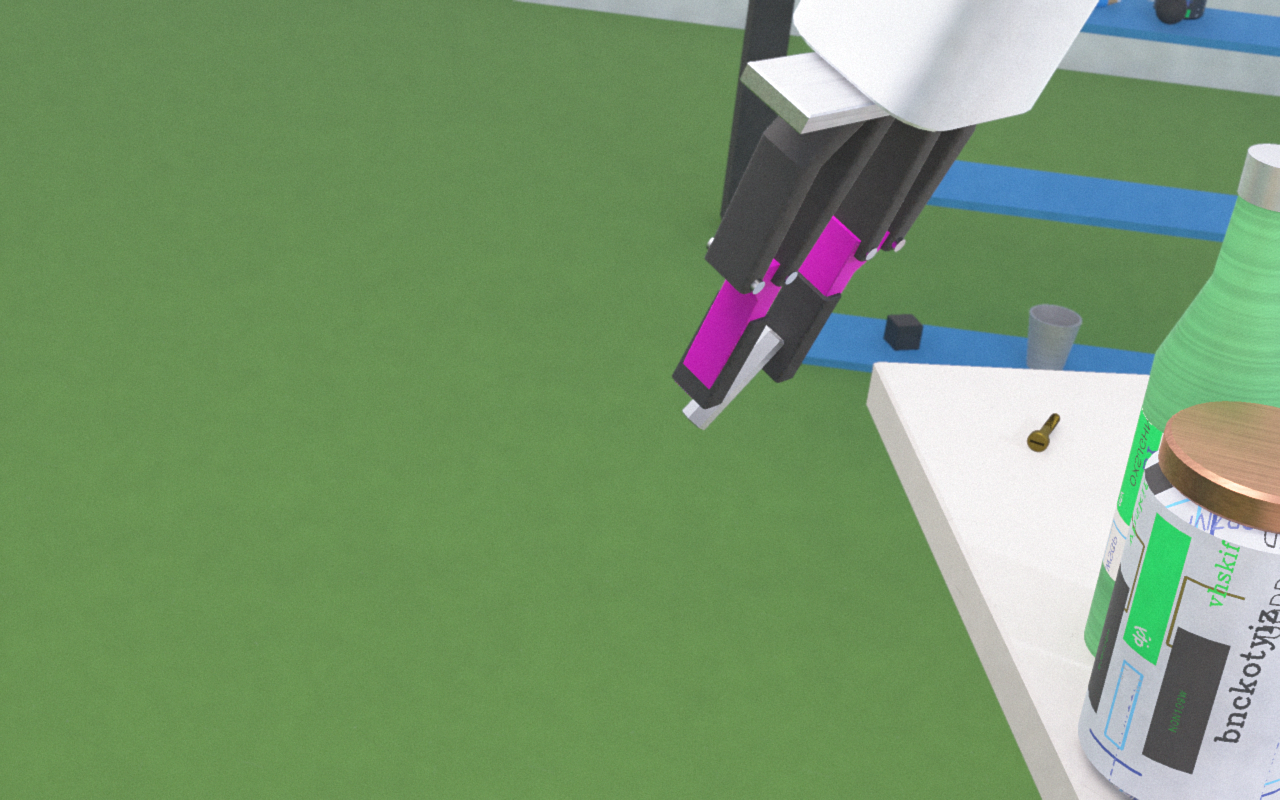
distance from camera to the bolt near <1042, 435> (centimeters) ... 100
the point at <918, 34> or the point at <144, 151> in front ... point at <918, 34>
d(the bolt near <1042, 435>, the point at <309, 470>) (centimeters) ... 141
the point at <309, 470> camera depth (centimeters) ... 227
